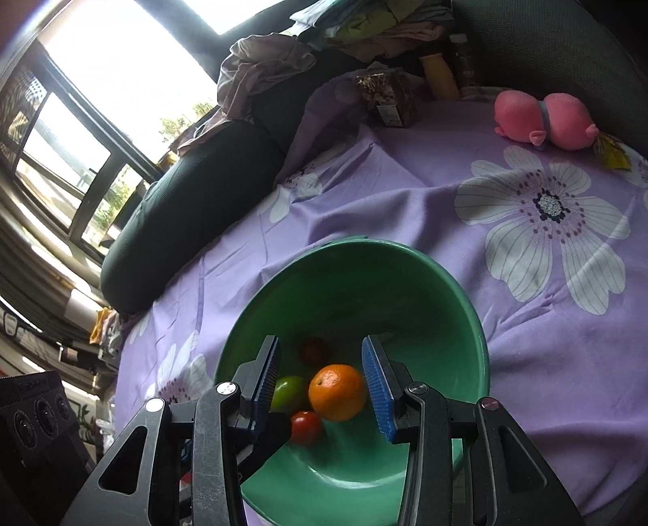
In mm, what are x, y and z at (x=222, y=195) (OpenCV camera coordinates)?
(-239, -195, 533)

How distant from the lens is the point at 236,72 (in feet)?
1.268

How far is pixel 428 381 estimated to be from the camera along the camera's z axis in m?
0.166

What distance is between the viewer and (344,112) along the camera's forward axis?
442 mm

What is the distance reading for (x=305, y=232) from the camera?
344mm

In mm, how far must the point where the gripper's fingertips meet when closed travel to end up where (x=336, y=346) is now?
106

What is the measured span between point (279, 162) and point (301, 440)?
0.540m

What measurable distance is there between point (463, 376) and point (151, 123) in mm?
1478

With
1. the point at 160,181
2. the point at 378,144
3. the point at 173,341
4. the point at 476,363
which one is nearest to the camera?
the point at 476,363

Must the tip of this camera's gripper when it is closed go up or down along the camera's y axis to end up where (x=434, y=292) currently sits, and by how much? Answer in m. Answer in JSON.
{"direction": "up", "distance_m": 0.027}

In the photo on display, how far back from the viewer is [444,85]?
376 millimetres

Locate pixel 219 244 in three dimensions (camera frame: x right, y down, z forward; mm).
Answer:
(-231, -75, 518)

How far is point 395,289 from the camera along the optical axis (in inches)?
7.38

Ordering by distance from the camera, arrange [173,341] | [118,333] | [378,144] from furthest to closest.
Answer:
1. [118,333]
2. [173,341]
3. [378,144]

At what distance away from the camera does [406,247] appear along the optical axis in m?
0.154

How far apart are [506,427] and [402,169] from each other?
32.5 cm

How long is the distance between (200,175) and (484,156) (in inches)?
22.75

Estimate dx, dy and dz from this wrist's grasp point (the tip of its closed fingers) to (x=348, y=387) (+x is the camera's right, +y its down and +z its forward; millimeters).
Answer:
(17, 40, 33)

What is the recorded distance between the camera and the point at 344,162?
381 mm

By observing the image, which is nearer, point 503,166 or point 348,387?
point 348,387

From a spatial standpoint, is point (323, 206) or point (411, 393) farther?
point (323, 206)

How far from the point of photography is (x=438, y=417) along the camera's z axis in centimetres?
6.1

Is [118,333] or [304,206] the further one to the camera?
[118,333]

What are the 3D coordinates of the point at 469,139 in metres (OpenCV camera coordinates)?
(0.230, -0.219, 0.301)

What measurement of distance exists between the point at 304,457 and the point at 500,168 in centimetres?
40.1

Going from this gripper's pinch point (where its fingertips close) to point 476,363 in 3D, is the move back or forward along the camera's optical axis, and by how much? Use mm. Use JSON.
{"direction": "back", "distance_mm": 28}

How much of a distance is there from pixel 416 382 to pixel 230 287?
37.1 cm
